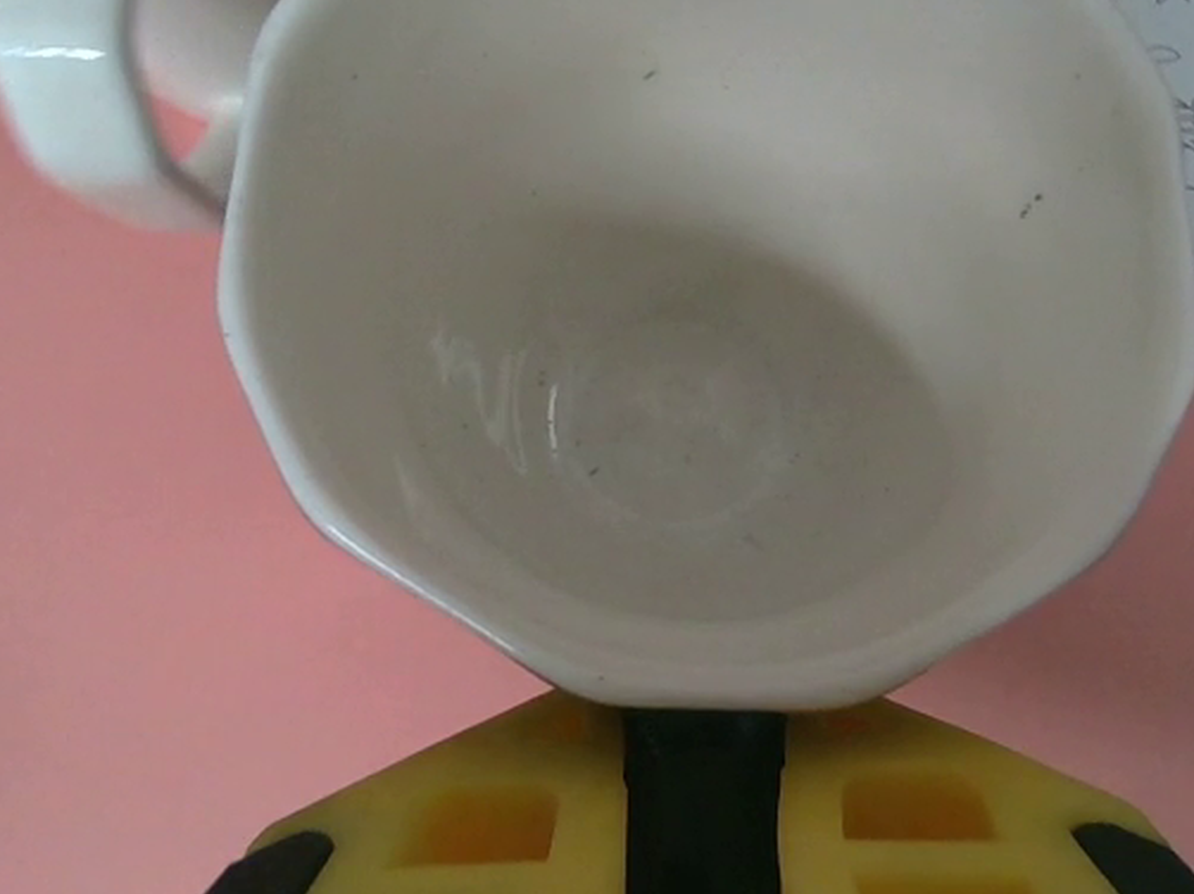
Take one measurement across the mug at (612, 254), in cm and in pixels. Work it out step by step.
True span ~ 8.1 cm
Edge pixels: (222, 254), (1190, 254)
Span in the image = 1190 - 222 = 968 px
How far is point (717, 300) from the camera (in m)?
0.136
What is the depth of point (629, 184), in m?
0.121
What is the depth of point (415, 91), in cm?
9.5
